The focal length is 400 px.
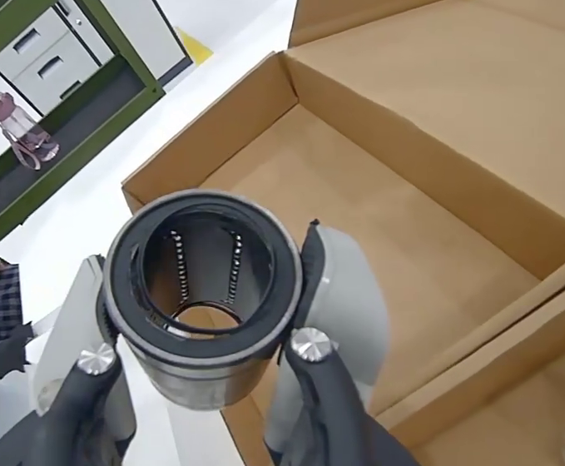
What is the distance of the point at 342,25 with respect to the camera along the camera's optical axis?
1.357 ft

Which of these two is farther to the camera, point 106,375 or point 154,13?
point 154,13

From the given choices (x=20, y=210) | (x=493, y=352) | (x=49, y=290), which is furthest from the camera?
(x=20, y=210)

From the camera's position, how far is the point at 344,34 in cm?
40.7

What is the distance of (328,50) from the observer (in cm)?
38.5

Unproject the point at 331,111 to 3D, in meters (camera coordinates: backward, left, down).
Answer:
(-0.385, -0.042, -0.113)

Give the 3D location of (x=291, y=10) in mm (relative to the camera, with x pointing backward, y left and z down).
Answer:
(-561, -9, -305)

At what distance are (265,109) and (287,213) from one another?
0.13m

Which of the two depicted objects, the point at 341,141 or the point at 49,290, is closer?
the point at 341,141

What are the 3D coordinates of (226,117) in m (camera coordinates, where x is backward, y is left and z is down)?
(-0.416, 0.061, -0.120)

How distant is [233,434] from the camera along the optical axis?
0.741 feet

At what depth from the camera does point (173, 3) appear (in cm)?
246.0

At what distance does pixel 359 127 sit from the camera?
357mm

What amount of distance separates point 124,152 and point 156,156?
18.9 centimetres

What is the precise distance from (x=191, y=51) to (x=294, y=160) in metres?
1.89

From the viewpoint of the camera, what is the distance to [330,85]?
0.36 m

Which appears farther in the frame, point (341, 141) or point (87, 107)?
point (87, 107)

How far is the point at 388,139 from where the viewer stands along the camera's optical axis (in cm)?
32.8

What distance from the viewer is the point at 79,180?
0.57 metres

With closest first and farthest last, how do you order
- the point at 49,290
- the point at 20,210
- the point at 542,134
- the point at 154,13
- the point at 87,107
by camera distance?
the point at 542,134 < the point at 49,290 < the point at 20,210 < the point at 87,107 < the point at 154,13

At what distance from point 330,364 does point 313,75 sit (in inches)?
13.09

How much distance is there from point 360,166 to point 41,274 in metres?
0.43

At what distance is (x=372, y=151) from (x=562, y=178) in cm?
15.8
